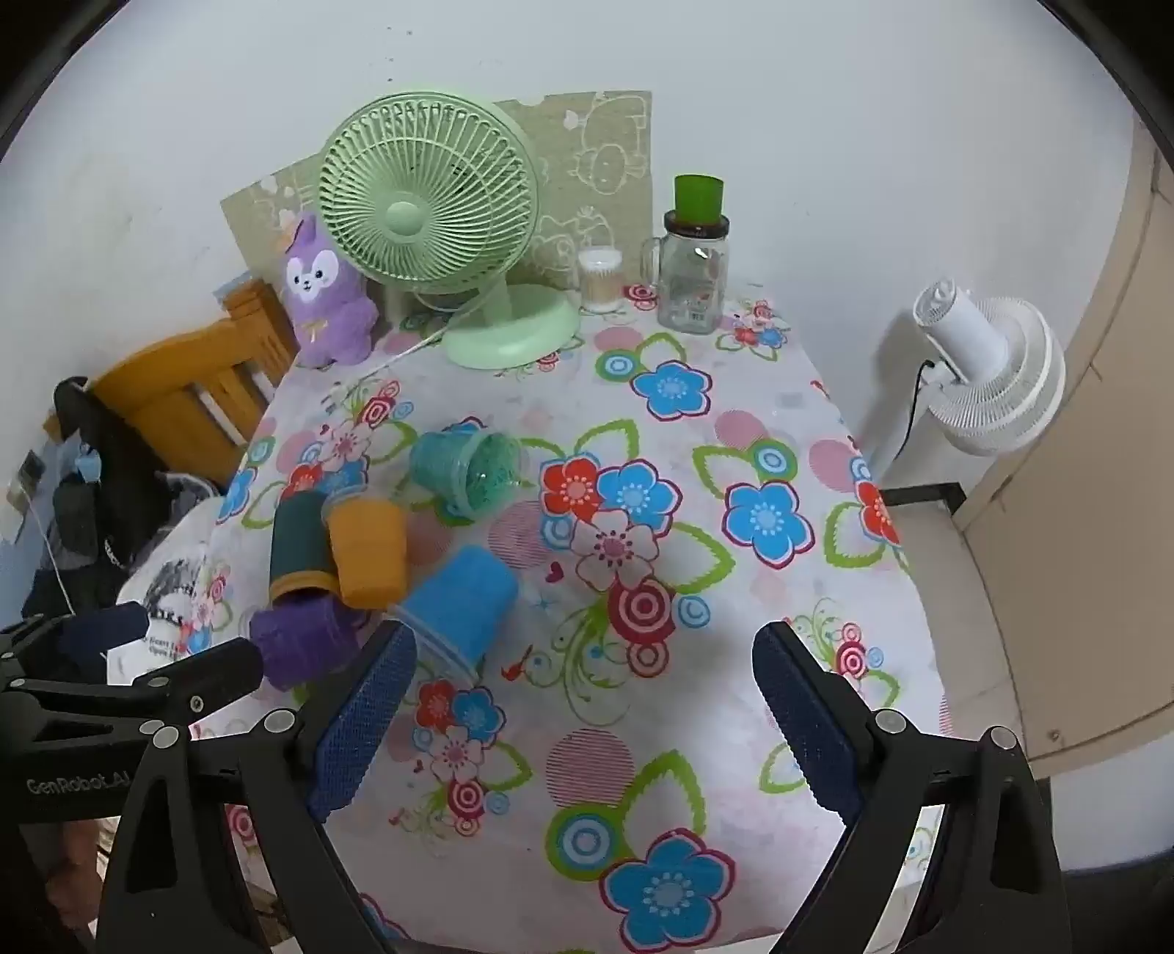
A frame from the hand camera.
Q1. The blue cup at pixel column 458, row 607 width, in millimeters? Return JSON.
A1. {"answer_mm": 59}

Q2. Can you estimate how far the flowered cloth at pixel column 617, row 793 is from the purple plush toy at pixel column 332, row 312, in millimeters? Return JSON.
A2. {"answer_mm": 602}

